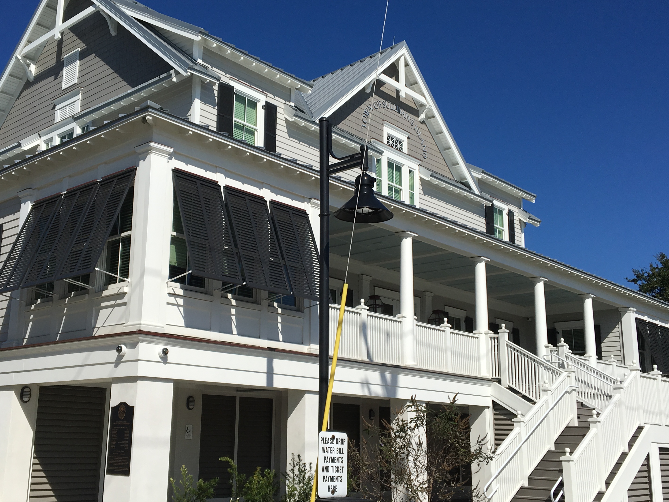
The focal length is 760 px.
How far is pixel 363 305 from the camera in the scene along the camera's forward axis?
16881mm

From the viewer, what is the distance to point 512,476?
15.5 metres

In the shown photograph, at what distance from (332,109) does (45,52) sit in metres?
8.39

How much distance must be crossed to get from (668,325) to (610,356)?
4689 millimetres

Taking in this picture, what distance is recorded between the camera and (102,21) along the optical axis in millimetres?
19449

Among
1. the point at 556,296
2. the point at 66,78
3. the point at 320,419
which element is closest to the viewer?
the point at 320,419

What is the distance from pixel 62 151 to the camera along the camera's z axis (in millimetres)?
14586

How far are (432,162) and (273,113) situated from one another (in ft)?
24.0

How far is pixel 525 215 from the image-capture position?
28.9m

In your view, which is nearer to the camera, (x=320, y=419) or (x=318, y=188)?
(x=320, y=419)

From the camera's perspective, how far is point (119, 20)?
1822 centimetres

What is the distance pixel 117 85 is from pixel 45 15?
439 cm

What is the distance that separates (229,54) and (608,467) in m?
12.4

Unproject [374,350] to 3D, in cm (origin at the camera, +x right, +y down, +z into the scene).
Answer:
(89, 221, 1691)

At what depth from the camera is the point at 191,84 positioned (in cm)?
1702

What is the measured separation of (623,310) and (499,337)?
32.4 feet

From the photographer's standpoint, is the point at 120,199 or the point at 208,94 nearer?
the point at 120,199

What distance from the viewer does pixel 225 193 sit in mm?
14128

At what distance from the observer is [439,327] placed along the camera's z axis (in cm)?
1889

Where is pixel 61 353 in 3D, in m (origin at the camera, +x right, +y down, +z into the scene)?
(-4.97, 1.86, 13.63)

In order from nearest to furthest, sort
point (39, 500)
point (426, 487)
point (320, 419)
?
point (320, 419) → point (426, 487) → point (39, 500)

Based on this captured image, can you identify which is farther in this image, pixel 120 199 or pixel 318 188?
pixel 318 188

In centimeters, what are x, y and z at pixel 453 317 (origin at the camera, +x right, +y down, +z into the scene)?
(392, 220, 2524)
